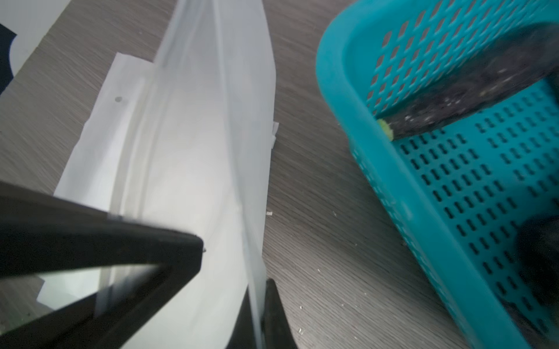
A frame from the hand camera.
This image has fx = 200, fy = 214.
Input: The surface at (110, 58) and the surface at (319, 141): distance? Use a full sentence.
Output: The direct distance between the surface at (110, 58) and the surface at (319, 141) works out to 28.7cm.
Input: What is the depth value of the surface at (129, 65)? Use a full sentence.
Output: From the lens, the surface at (129, 65) is about 24.8cm away.
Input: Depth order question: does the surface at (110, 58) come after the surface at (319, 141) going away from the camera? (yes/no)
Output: Yes.
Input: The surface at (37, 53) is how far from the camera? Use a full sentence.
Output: The distance from the camera to the surface at (37, 53) is 27.9cm.
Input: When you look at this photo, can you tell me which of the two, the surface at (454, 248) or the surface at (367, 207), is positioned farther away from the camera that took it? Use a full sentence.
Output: Of the surface at (454, 248) and the surface at (367, 207), the one sitting further away is the surface at (367, 207).
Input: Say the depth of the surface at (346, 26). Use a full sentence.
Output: The surface at (346, 26) has a depth from the camera of 9.3cm.
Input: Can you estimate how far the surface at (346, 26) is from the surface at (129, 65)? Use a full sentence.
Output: distance from the surface at (129, 65) to the surface at (346, 26) is roughly 27.3cm
